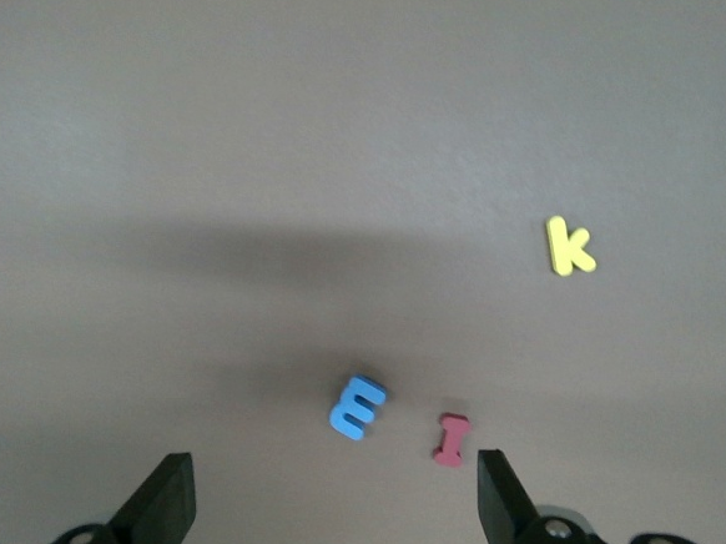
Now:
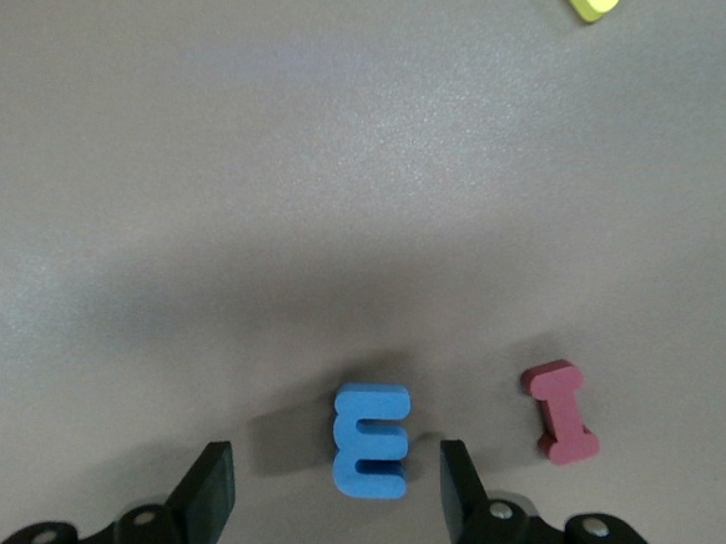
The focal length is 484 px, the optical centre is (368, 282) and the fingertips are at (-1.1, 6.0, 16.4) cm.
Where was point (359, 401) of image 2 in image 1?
[361, 386]
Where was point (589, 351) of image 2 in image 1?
[480, 418]
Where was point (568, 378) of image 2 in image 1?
[463, 426]
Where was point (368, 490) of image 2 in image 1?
[343, 429]
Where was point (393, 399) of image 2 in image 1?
[377, 393]
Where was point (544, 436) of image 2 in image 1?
[438, 447]
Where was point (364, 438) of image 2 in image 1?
[354, 404]
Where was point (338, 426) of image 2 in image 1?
[345, 392]
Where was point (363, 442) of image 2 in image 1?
[353, 405]
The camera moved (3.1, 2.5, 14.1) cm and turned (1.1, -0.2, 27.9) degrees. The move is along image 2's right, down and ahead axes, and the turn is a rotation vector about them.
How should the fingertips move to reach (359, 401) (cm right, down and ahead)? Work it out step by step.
Match in image 1: (361, 386)
Lens distortion: small
Corrected for the turn = (361, 386) rotated by (-1.1, 0.2, -27.9) degrees = (415, 386)
Disparity in x = 415 − 359 = 56 px
Pixels from centre = 415 − 368 = 47 px
Depth = (focal length × move right − pixels from centre × move ahead) / disparity = (484 × 3.1 − 47 × 14.1) / 56 = (1500.4 − 662.7) / 56 = 837.7 / 56 = 15.0 cm
Right of the camera = (x − centre x) × depth / focal length = (359 − 368) × 15.0 / 484 = -0.3 cm
Down from the camera = (y − centre y) × depth / focal length = (401 − 282) × 15.0 / 484 = 3.7 cm
Offset = (right, down, depth) − fingertips = (-0.3, 3.7, 15.0) − (-1.1, 6.0, 16.4) = (0.8, -2.3, -1.4) cm
If I closed now, would that point be between the fingertips? no
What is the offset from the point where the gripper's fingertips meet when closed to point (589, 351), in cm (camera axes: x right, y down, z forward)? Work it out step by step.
Match in image 1: (480, 418)
Lens distortion: small
Corrected for the turn = (480, 418) rotated by (-1.1, 0.2, -27.9) degrees = (535, 359)
Disparity in x = 535 − 589 = -54 px
Pixels from centre = 535 − 368 = 167 px
Depth = (focal length × move right − pixels from centre × move ahead) / disparity = (484 × 3.1 − 167 × 14.1) / (-54) = (1500.4 − 2354.7) / (-54) = -854.3 / (-54) = 15.8 cm
Right of the camera = (x − centre x) × depth / focal length = (589 − 368) × 15.8 / 484 = 7.2 cm
Down from the camera = (y − centre y) × depth / focal length = (351 − 282) × 15.8 / 484 = 2.3 cm
Offset = (right, down, depth) − fingertips = (7.2, 2.3, 15.8) − (-1.1, 6.0, 16.4) = (8.3, -3.7, -0.6) cm
If I closed now, would that point be between the fingertips? no
